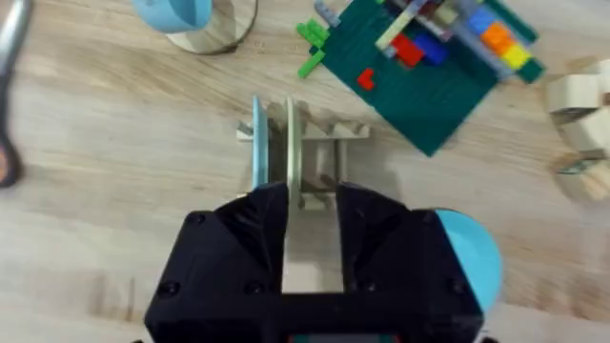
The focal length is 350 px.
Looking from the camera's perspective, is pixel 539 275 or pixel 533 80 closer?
pixel 533 80

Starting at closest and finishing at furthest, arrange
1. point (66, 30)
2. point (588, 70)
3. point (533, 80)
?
point (533, 80) < point (588, 70) < point (66, 30)

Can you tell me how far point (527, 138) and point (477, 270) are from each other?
13.8cm

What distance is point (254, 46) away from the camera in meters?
0.35

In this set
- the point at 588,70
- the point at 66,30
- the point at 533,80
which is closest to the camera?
the point at 533,80

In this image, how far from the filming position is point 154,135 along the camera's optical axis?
1.142 feet

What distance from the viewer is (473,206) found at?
342 mm

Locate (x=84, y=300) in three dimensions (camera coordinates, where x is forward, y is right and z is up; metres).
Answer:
(0.347, -0.224, -0.134)

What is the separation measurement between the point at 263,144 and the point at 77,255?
0.25 m

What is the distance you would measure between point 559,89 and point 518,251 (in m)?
0.16

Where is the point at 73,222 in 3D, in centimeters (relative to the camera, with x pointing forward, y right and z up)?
(34.8, -23.5, -5.6)

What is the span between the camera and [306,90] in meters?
0.35

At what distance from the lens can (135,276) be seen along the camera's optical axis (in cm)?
34.7

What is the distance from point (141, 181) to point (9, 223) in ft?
0.46

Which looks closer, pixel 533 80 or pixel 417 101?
pixel 533 80

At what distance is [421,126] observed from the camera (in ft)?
1.12

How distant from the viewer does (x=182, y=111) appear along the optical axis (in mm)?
348

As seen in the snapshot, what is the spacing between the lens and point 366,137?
33.0cm

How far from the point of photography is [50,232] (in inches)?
13.72

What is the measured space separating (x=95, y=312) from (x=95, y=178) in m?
0.13

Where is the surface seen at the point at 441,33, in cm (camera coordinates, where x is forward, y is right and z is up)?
(29.2, 11.1, 11.2)

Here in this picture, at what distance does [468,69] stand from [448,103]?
0.04 meters

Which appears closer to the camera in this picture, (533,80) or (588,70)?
(533,80)
